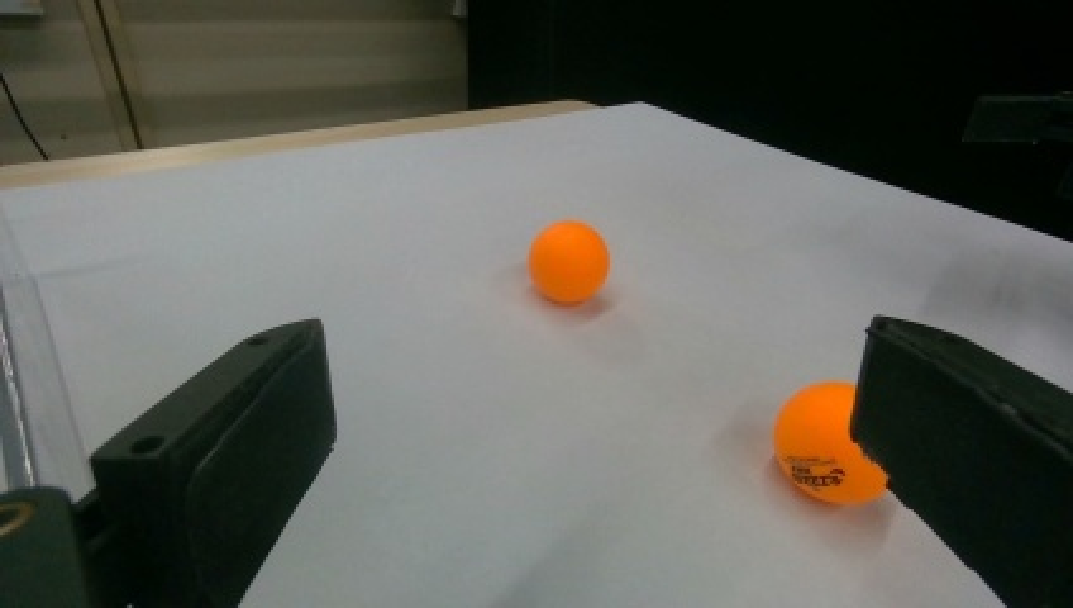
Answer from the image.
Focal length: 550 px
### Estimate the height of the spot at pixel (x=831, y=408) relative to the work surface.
4 centimetres

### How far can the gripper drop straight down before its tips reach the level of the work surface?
8 centimetres

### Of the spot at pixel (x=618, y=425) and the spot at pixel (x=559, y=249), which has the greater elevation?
the spot at pixel (x=559, y=249)

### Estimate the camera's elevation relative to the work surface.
15 centimetres

